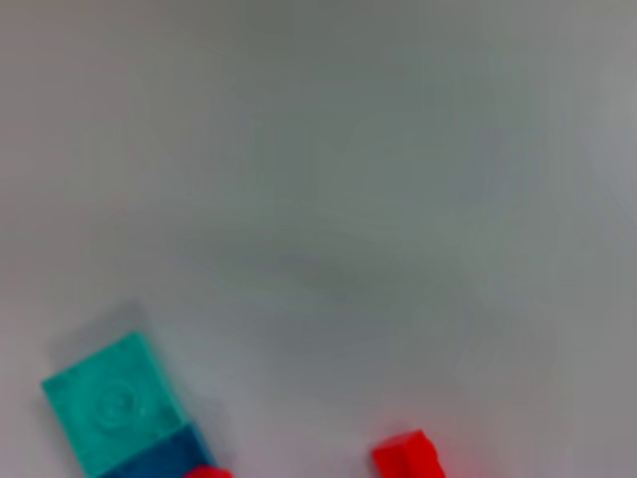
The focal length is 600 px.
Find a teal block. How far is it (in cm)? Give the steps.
Location: (113, 402)
Opposite edges: (65, 431), (164, 377)
Apparent size = sqrt((164 - 65)^2 + (431 - 377)^2) = 113 px
Real size ≈ 3.2 cm
Depth = focal length * real size / apparent size = 600 * 3.2 / 113 = 17.0 cm
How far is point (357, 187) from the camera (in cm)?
20.8
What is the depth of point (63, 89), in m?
0.211
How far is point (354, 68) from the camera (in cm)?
21.6
